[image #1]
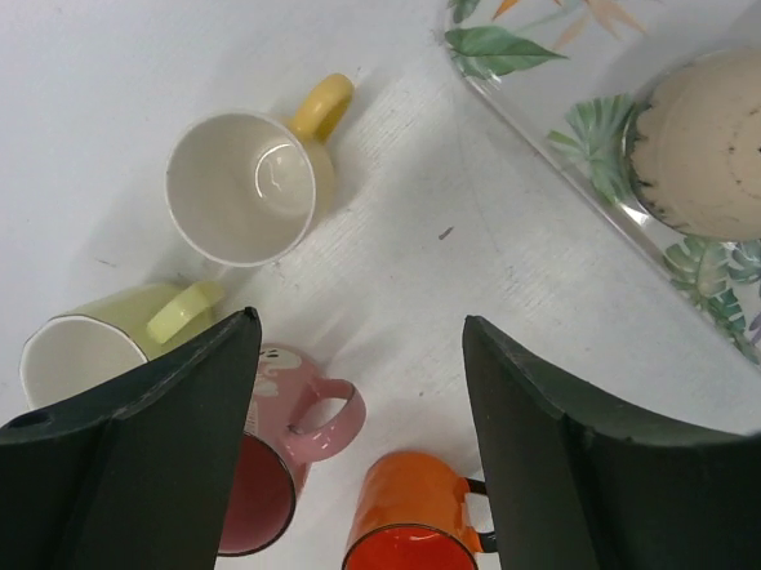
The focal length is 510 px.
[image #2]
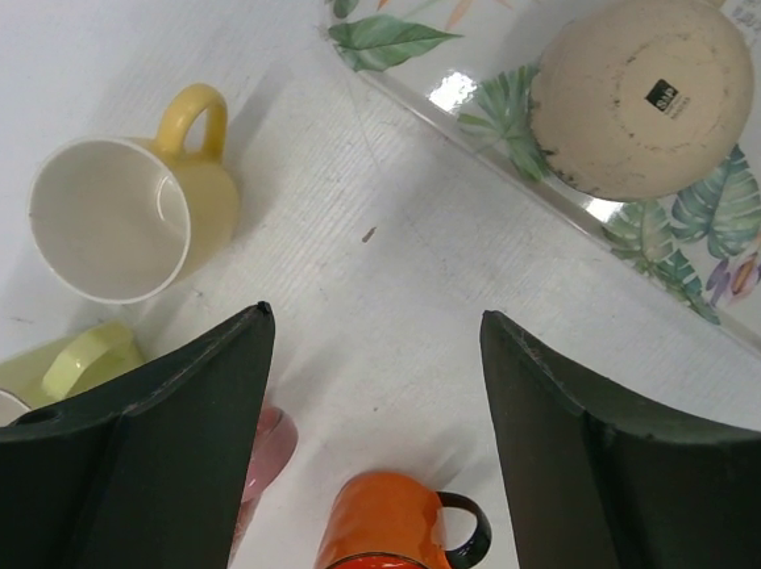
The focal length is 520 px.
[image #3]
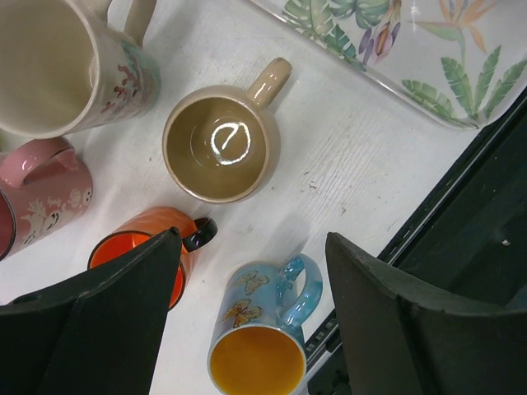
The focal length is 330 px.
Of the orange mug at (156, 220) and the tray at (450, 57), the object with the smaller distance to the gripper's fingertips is the orange mug.
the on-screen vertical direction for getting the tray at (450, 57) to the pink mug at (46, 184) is down
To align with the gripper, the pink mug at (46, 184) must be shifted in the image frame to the right.
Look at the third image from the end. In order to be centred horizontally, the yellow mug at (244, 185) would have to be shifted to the right.
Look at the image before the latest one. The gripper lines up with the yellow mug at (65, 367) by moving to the left.
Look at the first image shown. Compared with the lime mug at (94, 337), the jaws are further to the right in the image.
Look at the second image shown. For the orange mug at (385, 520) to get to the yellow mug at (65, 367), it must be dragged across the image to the left.
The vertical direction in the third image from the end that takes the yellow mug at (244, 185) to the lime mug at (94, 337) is down.
